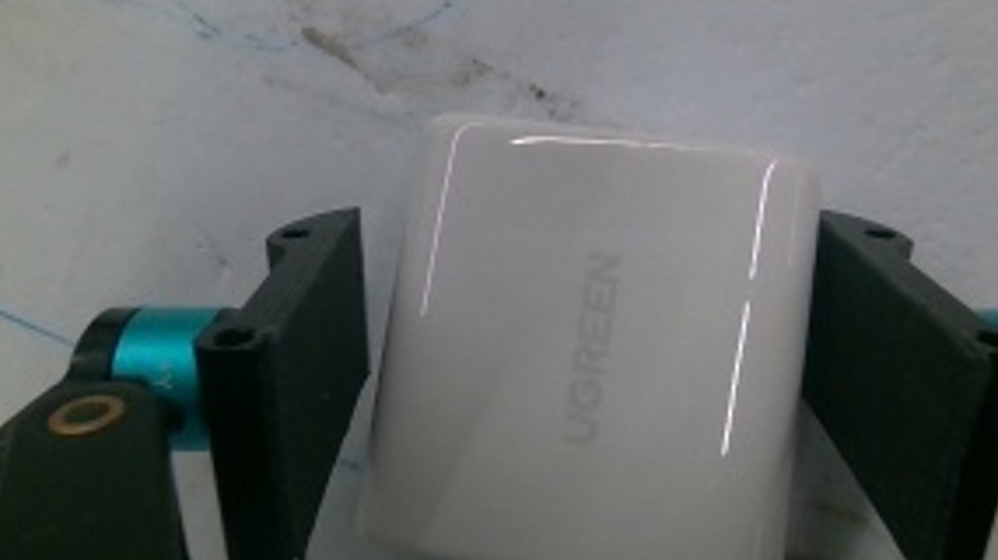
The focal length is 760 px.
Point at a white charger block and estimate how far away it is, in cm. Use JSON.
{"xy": [597, 355], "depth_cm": 8.0}
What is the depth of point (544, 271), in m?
0.081
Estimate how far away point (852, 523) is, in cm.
10.4
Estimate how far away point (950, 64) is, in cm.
11.0
